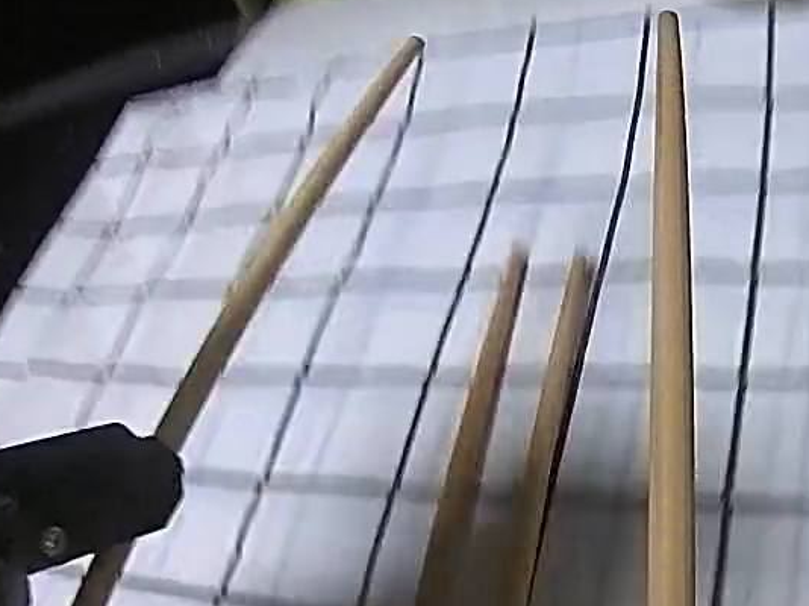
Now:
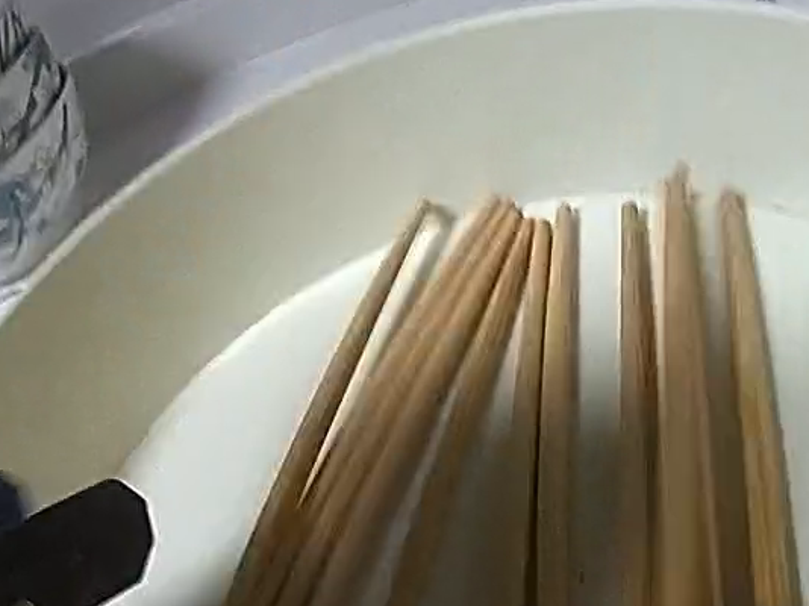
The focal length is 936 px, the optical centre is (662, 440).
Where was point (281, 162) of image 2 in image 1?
out of view
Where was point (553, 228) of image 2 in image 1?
out of view
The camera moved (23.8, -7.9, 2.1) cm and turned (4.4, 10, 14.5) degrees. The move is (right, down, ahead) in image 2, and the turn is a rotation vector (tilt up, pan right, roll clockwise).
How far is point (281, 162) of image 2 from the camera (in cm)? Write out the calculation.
In image 1: out of view, so can't triangulate
Depth ≈ 23.2 cm
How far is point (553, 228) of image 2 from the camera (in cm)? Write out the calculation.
In image 1: out of view, so can't triangulate
Depth ≈ 24.7 cm
